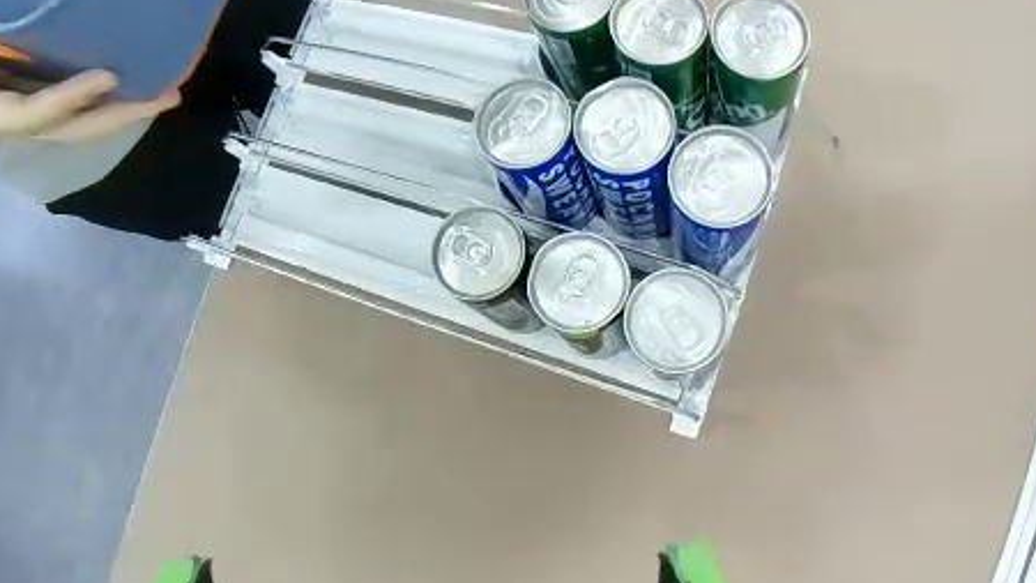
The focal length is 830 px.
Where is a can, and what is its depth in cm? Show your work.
Location: (627, 118)
Edge pixels: (583, 159), (668, 159)
Span in pixels = 668 - 583 = 85 px
True span ≈ 4.2 cm
Depth = focal length · true span / span in pixels = 830 · 4.2 / 85 = 41.0 cm
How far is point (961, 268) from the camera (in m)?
0.463
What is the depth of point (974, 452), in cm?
44.3
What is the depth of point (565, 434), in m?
0.524
